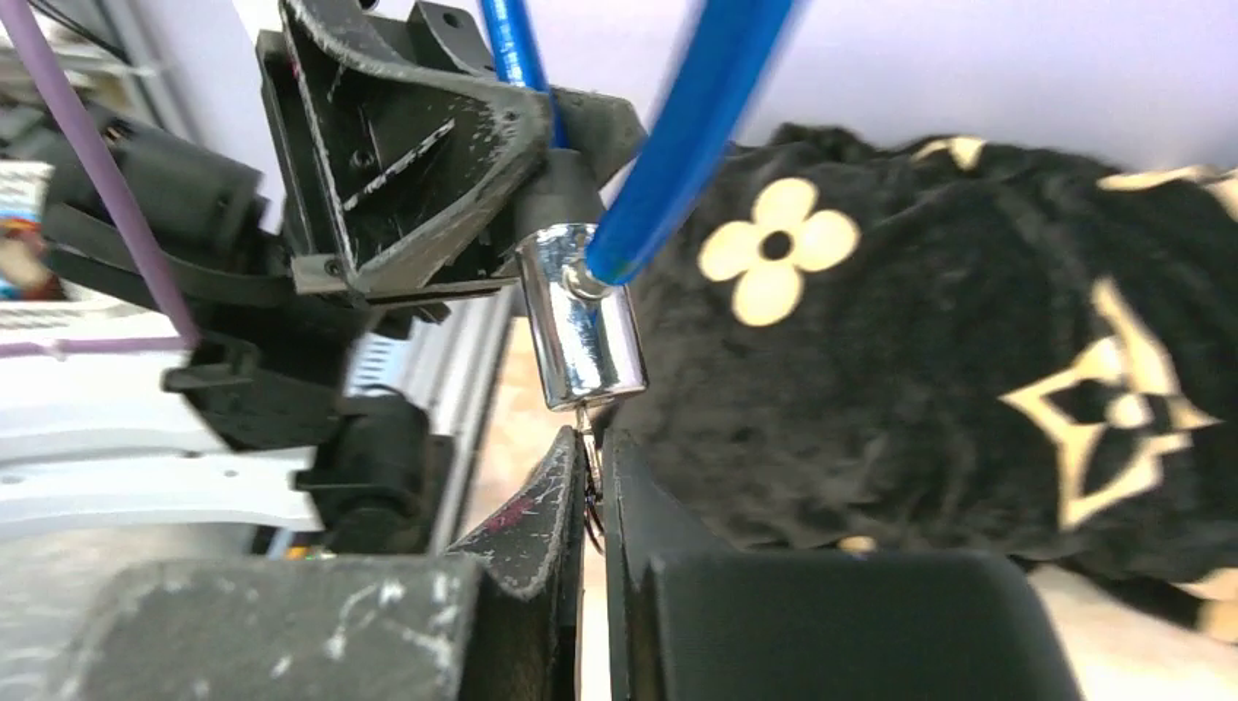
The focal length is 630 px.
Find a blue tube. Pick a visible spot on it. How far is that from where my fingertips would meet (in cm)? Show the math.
Where the fingertips would meet: at (602, 442), depth: about 14.9 cm
Blue tube: at (689, 132), depth: about 9.3 cm
Ahead = object depth - fingertip depth = 9.3 - 14.9 = -5.6 cm
Right of the fingertips: about 1.4 cm
Down from the fingertips: about -5.3 cm
Straight-line distance = sqrt(ahead^2 + right^2 + down^2) = sqrt((-5.6)^2 + 1.4^2 + (-5.3)^2) = 7.8 cm
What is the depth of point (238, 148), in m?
0.583
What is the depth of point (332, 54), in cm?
17.5
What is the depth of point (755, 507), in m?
0.446
